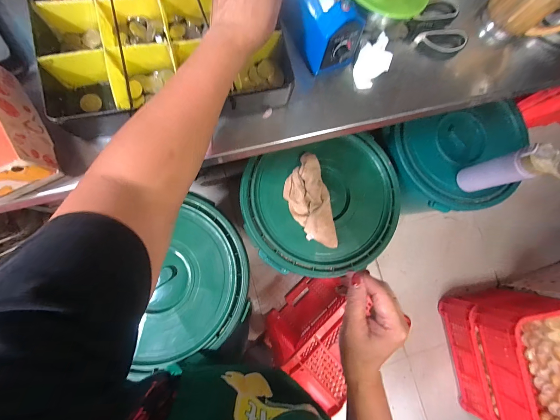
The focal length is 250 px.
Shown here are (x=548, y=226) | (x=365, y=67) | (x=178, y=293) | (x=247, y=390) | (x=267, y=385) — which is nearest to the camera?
(x=247, y=390)

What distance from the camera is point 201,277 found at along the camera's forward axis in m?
0.65

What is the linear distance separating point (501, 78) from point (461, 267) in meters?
1.01

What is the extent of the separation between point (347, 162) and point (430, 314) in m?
0.96

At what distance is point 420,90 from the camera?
0.59m

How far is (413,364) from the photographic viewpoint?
1.17 m

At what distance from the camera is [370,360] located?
27.1 cm

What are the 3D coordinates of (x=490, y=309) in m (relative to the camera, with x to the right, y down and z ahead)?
(0.819, 0.389, 0.990)

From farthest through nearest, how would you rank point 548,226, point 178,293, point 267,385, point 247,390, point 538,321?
1. point 548,226
2. point 538,321
3. point 178,293
4. point 267,385
5. point 247,390

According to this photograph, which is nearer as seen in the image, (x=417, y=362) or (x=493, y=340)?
(x=493, y=340)

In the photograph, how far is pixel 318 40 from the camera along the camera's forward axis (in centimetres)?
35.6

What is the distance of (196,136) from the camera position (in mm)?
255

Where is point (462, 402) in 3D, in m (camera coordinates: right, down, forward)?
(0.818, 0.864, 1.136)

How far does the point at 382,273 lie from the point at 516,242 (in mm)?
661

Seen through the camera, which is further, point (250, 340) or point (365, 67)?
point (250, 340)

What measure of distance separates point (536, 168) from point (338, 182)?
0.43 meters

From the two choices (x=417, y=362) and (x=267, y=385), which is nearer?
(x=267, y=385)

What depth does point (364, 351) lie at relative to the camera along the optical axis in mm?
270

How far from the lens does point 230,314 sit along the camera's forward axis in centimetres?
62.5

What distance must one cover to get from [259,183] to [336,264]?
0.30 metres

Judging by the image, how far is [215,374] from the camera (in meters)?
0.27

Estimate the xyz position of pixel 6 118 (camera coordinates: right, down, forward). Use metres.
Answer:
(-0.296, -0.099, 0.275)

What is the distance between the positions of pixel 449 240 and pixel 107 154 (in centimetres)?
146.4
